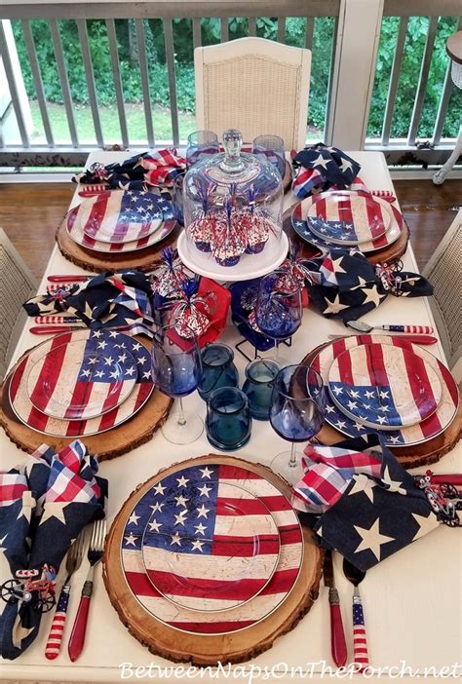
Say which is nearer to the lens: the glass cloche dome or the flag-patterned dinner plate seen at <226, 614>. The flag-patterned dinner plate
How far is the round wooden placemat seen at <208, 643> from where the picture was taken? About 1.40 metres
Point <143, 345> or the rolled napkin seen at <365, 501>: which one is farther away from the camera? Point <143, 345>
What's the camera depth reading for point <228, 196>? About 1.86 metres
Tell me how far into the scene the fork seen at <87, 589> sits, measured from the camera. About 1.47 metres
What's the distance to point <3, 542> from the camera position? About 1.48 metres
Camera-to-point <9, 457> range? About 1.66 metres
